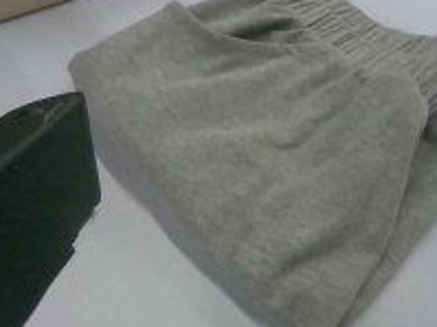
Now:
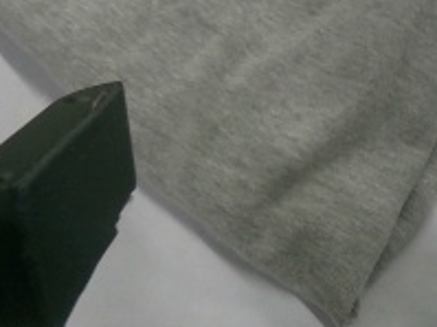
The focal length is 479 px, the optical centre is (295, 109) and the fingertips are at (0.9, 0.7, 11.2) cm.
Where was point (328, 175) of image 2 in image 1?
[316, 263]
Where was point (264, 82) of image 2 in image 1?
[283, 202]
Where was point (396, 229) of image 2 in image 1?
[355, 301]
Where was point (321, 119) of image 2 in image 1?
[316, 228]
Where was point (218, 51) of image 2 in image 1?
[257, 180]
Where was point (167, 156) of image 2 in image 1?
[219, 240]
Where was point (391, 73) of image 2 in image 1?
[360, 206]
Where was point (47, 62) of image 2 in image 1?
[148, 172]
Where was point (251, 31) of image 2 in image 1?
[277, 170]
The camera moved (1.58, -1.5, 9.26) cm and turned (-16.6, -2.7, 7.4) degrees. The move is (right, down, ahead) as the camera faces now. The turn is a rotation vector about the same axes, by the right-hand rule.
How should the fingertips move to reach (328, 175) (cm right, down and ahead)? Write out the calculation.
Same point in image 1: (316, 263)
Lens distortion: small
Without the rotation = (316, 263) rotated by (16.6, 2.7, -7.4) degrees = (347, 115)
Disparity in y = 115 - 175 = -60 px
Pixels from centre = 115 - 109 = 6 px
Depth = (focal length * move down - pixels from centre * move ahead) / disparity = (479 * (-1.5) - 6 * 9.26) / (-60) = (-718.5 - 55.56) / (-60) = -774.06 / (-60) = 12.9 cm
Right of the camera = (x - centre x) * depth / focal length = (328 - 295) * 12.9 / 479 = 0.9 cm
Down from the camera = (y - centre y) * depth / focal length = (175 - 109) * 12.9 / 479 = 1.8 cm
Offset = (right, down, depth) - fingertips = (0.9, 1.8, 12.9) - (0.9, 0.7, 11.2) = (0.0, 1.1, 1.7) cm
Would the fingertips close on that exact spot? maybe
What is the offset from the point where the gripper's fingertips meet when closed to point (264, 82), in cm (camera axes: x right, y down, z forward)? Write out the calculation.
Same point in image 1: (283, 202)
Lens distortion: small
Without the rotation = (283, 202) rotated by (16.6, 2.7, -7.4) degrees = (309, 62)
Disparity in x = 309 - 264 = 45 px
Pixels from centre = 309 - 295 = 14 px
Depth = (focal length * move right - pixels from centre * move ahead) / disparity = (479 * 1.58 - 14 * 9.26) / 45 = (756.82 - 129.64) / 45 = 627.18 / 45 = 13.9 cm
Right of the camera = (x - centre x) * depth / focal length = (264 - 295) * 13.9 / 479 = -0.9 cm
Down from the camera = (y - centre y) * depth / focal length = (82 - 109) * 13.9 / 479 = -0.8 cm
Offset = (right, down, depth) - fingertips = (-0.9, -0.8, 13.9) - (0.9, 0.7, 11.2) = (-1.8, -1.5, 2.7) cm
Would the fingertips close on that exact spot? no
